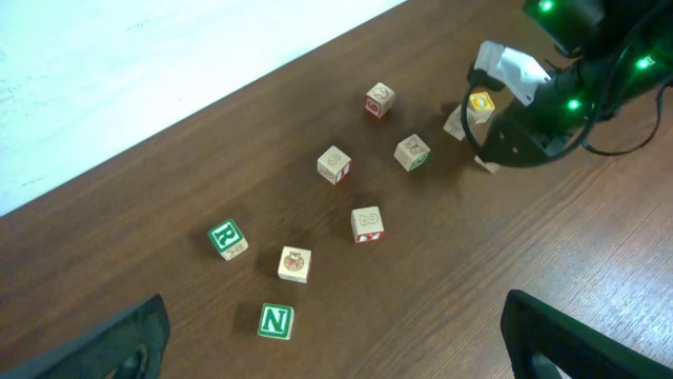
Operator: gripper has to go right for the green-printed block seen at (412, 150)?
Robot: Yes.
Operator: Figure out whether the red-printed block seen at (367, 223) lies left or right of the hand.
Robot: Right!
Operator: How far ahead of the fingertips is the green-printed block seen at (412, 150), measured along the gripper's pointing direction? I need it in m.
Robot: Something like 0.339 meters.
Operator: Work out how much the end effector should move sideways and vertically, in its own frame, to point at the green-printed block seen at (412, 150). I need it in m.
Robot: It's 0.095 meters right and 0.073 meters down in the gripper's frame.
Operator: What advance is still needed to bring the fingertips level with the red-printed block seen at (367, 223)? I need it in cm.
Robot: 25.9 centimeters ahead.
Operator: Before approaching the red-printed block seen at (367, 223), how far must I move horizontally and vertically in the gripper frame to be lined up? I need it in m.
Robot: To center the red-printed block seen at (367, 223) on the tool axis, the gripper moves 0.034 meters right and 0.132 meters down.
